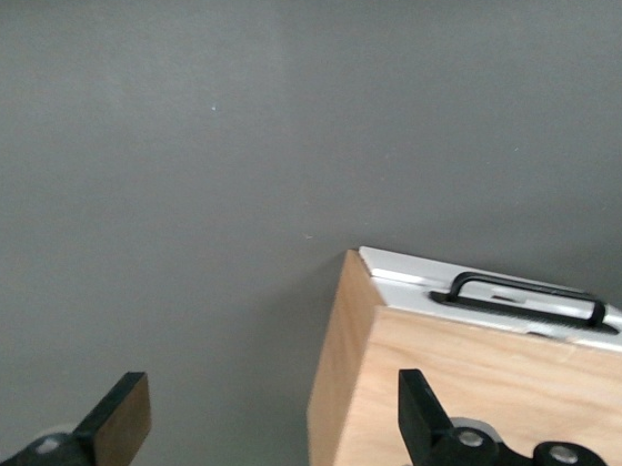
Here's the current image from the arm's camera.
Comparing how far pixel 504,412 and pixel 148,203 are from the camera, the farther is pixel 148,203.
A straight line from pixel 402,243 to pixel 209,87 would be 32.3 centimeters long.
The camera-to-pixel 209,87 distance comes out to 53.1 centimeters.
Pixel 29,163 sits 54.3 centimeters from the camera.
